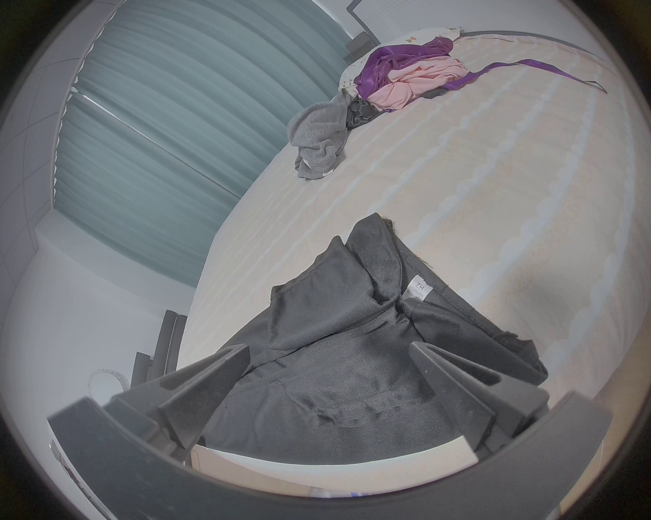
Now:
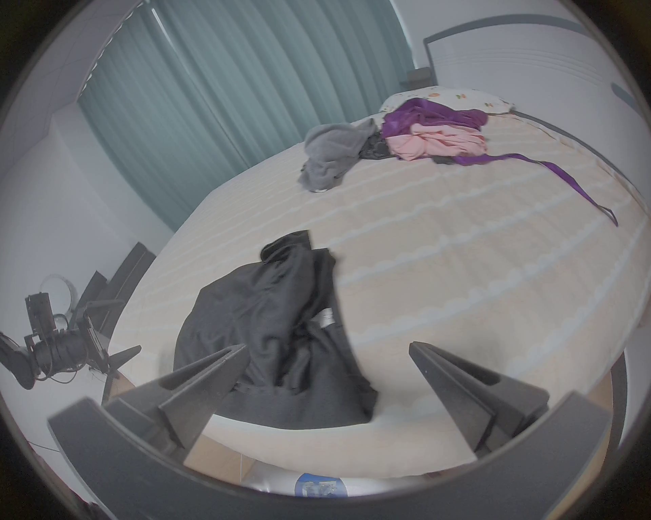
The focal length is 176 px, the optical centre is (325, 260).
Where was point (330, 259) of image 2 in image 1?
[386, 223]
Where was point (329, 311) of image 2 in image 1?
[418, 279]
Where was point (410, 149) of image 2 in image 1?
[397, 97]
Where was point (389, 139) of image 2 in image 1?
[371, 98]
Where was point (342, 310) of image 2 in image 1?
[433, 270]
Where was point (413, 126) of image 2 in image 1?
[389, 74]
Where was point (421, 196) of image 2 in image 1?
[438, 128]
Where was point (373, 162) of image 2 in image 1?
[365, 126]
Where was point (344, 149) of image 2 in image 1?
[332, 125]
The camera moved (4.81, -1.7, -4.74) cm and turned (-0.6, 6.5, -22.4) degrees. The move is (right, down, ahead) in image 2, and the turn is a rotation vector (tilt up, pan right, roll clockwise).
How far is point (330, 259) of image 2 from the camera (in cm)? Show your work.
In image 1: (386, 223)
Lens distortion: small
Corrected for the turn = (386, 223) rotated by (0.6, -6.5, 22.4) degrees = (374, 244)
Parallax in x = 374 - 330 = 44 px
Pixels from centre = 374 - 325 = 49 px
Depth = (focal length * move right - pixels from centre * move ahead) / parallax = (176 * 4.81 - 49 * (-4.74)) / 44 = (846.56 - (-232.26)) / 44 = 1078.82 / 44 = 24.5 cm
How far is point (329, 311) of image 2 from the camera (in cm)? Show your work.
In image 1: (418, 279)
Lens distortion: too large to triangulate
Depth by eye: about 19.5 cm
